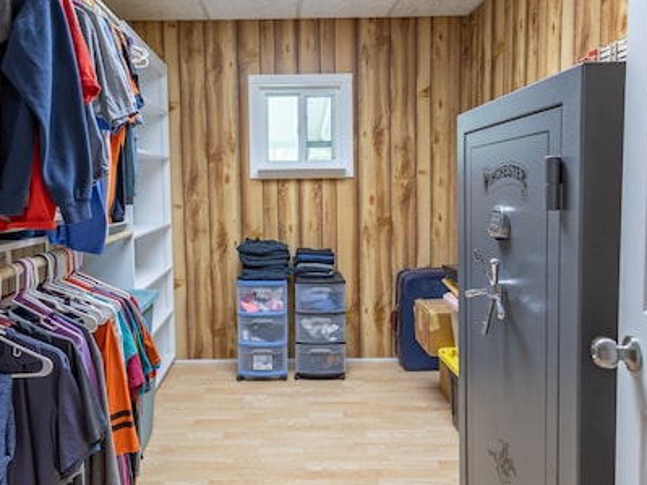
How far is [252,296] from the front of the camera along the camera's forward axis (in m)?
3.26

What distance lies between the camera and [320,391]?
3.11 m

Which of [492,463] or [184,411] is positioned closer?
[492,463]

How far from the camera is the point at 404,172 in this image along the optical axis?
3.49m

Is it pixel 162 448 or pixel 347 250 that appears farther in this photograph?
pixel 347 250

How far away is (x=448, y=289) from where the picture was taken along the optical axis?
3212mm

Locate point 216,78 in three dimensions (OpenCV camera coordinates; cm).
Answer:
(-73, -111, 329)

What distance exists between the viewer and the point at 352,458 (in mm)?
2391

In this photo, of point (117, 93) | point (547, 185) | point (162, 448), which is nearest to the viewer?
point (547, 185)

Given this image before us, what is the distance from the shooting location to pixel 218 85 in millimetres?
3302

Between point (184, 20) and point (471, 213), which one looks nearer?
point (471, 213)

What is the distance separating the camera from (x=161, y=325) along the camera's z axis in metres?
3.14

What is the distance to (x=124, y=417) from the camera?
1669 millimetres

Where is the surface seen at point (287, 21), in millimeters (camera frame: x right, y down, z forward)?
(-245, -1482, 3279)

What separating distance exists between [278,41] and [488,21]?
131 centimetres

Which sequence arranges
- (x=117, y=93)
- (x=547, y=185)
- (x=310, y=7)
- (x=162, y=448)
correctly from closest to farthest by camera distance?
1. (x=547, y=185)
2. (x=117, y=93)
3. (x=162, y=448)
4. (x=310, y=7)

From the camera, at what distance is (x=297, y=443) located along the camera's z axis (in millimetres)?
2503

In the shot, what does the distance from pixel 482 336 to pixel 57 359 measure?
126 cm

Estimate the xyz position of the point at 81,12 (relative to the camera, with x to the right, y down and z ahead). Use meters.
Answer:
(-0.74, -0.71, 1.45)

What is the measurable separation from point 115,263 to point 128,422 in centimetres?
112

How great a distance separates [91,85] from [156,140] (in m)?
1.95

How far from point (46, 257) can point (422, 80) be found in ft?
8.67

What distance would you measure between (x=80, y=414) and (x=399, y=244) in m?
2.55
